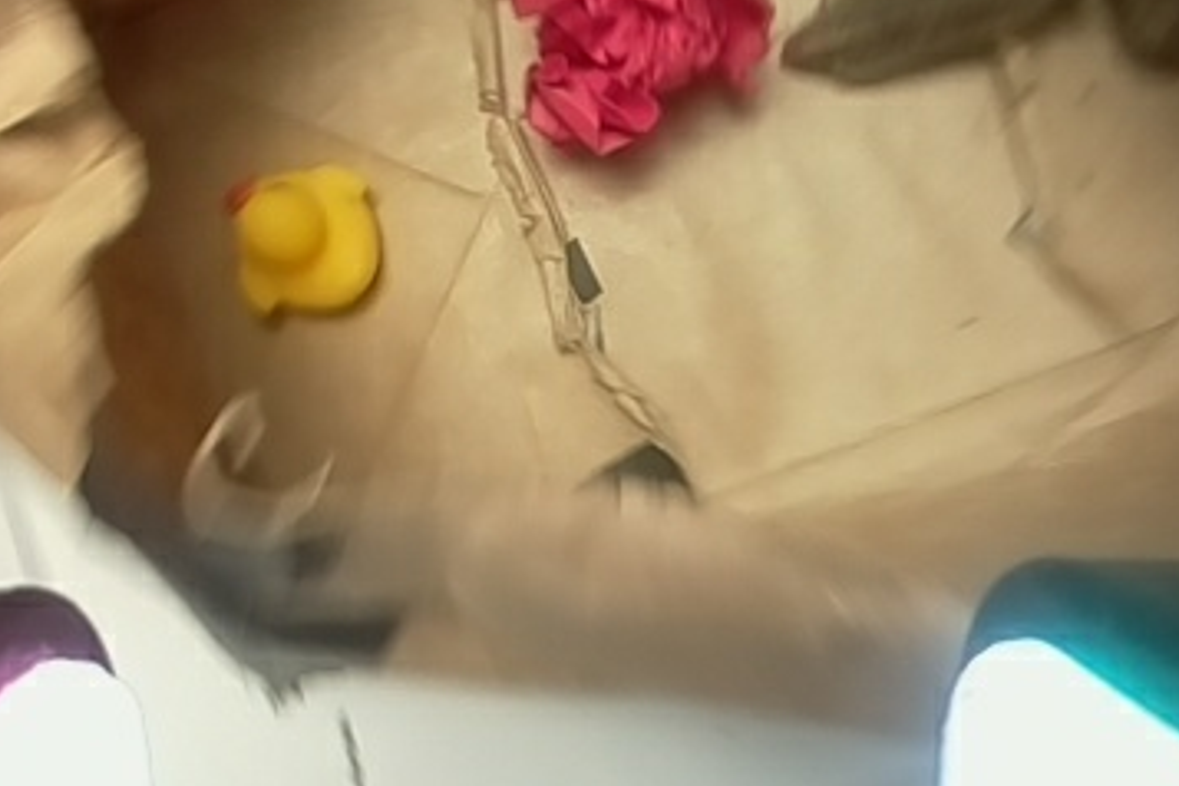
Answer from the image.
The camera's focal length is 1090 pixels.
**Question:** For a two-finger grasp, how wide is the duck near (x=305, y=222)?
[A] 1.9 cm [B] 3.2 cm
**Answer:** [B] 3.2 cm

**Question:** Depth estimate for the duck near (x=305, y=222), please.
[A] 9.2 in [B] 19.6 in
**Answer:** [A] 9.2 in

